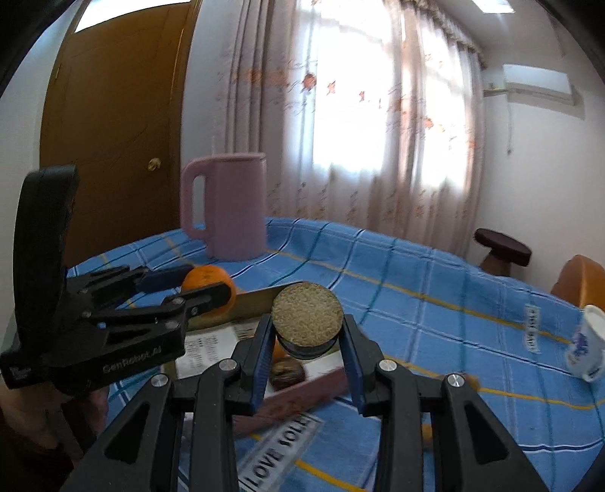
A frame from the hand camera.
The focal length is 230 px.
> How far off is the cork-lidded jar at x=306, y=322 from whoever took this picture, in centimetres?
10.4 cm
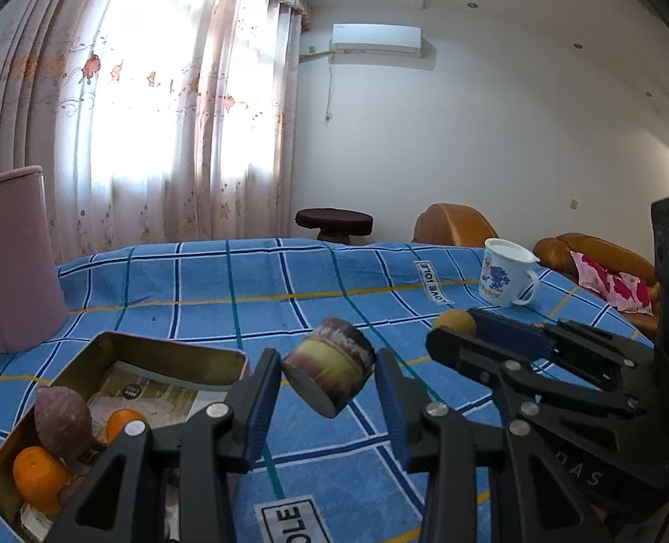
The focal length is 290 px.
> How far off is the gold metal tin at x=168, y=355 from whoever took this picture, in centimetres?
20.2 cm
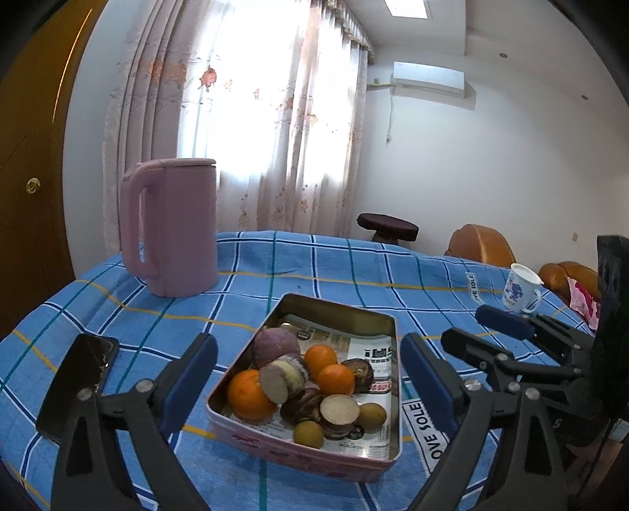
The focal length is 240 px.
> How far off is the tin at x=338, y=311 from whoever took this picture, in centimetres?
31.0 cm
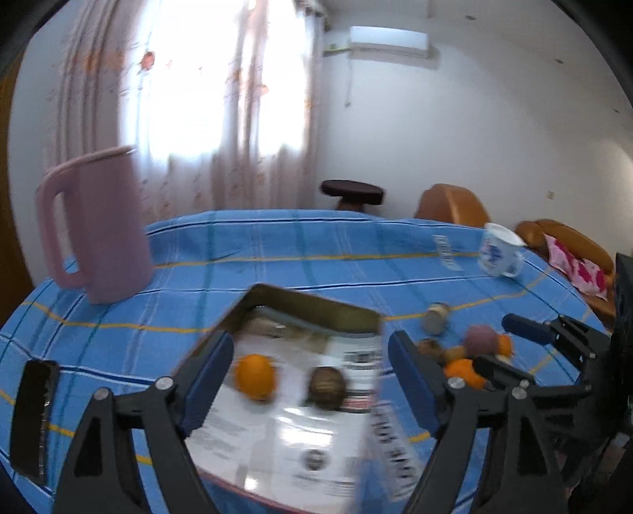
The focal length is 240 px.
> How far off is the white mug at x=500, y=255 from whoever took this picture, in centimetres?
40.0 cm
